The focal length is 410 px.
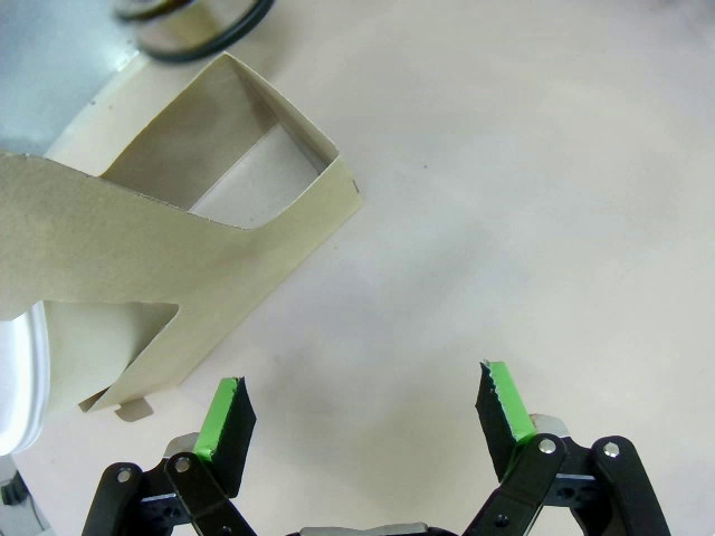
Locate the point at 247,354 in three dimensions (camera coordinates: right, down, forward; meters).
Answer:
(-0.071, 0.052, 0.250)

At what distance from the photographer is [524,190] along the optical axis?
234 millimetres

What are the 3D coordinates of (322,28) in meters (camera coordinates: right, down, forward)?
(-0.026, -0.182, 0.261)

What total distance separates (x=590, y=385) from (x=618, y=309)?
51 millimetres

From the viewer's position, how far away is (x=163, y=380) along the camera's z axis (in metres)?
0.229

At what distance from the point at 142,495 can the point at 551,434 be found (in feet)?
0.356

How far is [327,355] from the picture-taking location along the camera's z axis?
24.3 centimetres

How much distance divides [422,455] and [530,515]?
17.0cm

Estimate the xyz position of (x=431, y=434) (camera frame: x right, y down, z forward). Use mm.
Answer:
(45, 98, 231)

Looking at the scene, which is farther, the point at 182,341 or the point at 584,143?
the point at 584,143

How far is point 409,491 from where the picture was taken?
229 millimetres

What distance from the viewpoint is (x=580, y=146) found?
0.754ft

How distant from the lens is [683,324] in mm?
210

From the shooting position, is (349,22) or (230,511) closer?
(230,511)

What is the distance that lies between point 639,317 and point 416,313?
149mm

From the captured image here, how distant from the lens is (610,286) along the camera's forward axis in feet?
0.726

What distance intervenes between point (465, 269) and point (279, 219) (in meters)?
0.116

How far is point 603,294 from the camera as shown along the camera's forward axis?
0.222m

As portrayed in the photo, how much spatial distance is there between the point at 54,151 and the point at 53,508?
0.348m

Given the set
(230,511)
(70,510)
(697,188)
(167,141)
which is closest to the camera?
(230,511)

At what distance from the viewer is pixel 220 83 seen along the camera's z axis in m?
0.183

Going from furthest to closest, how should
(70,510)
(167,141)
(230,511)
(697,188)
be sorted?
(70,510)
(697,188)
(167,141)
(230,511)
